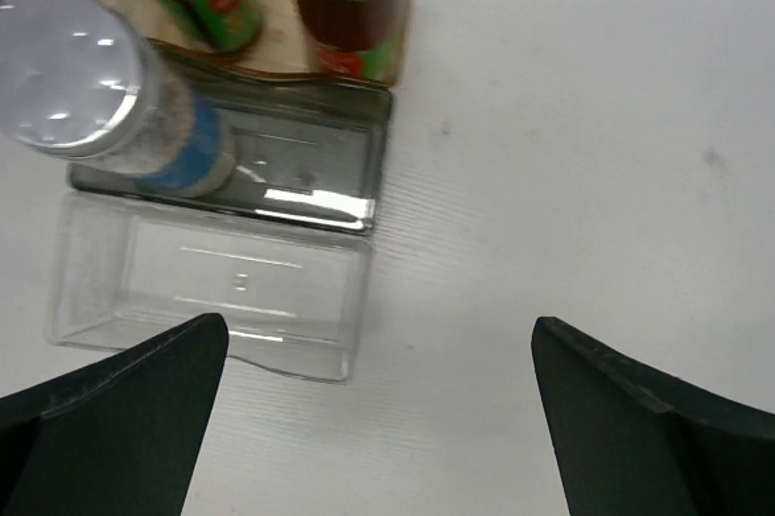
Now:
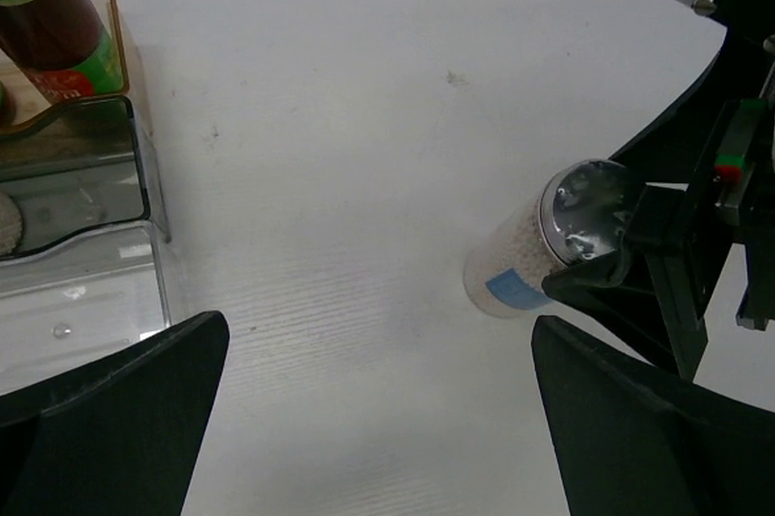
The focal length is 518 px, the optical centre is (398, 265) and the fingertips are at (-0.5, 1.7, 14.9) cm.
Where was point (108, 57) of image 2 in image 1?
[391, 46]
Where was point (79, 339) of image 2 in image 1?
[252, 296]
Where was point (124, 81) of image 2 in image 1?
[394, 71]
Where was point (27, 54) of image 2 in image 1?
[324, 34]
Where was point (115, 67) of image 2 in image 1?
[391, 57]
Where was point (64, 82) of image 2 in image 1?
[340, 60]
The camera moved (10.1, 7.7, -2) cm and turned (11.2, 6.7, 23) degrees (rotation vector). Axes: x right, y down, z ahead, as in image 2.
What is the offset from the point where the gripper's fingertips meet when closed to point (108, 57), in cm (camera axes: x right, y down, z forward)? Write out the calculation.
In image 1: (391, 46)
Lens distortion: small
With the camera's turn undone = (391, 46) rotated by (-11.2, -6.7, -23) degrees = (271, 183)
Shift in x = 271 - 108 = 163 px
Pixels from centre = 271 - 398 = -127 px
Depth = (focal length * move right - pixels from centre * move ahead) / shift = (518 * 10.1 - (-127) * (-2)) / 163 = (5231.8 - 254) / 163 = 4977.8 / 163 = 30.5 cm
Right of the camera ~ -17.3 cm
Down from the camera ~ -12.5 cm
From the fingertips = (right, down, depth) - fingertips = (-17.3, -12.5, 30.5) - (-0.5, 1.7, 14.9) = (-16.8, -14.2, 15.6) cm
Between the fingers? no
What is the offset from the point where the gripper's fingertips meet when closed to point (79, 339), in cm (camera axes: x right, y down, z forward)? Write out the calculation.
In image 1: (252, 296)
Lens distortion: small
With the camera's turn undone = (252, 296) rotated by (-11.2, -6.7, -23) degrees = (225, 474)
Shift in x = 225 - 79 = 146 px
Pixels from centre = 225 - 398 = -173 px
Depth = (focal length * move right - pixels from centre * move ahead) / shift = (518 * 10.1 - (-173) * (-2)) / 146 = (5231.8 - 346) / 146 = 4885.8 / 146 = 33.5 cm
Right of the camera ~ -20.9 cm
Down from the camera ~ 4.8 cm
From the fingertips = (right, down, depth) - fingertips = (-20.9, 4.8, 33.5) - (-0.5, 1.7, 14.9) = (-20.4, 3.1, 18.6) cm
Between the fingers? no
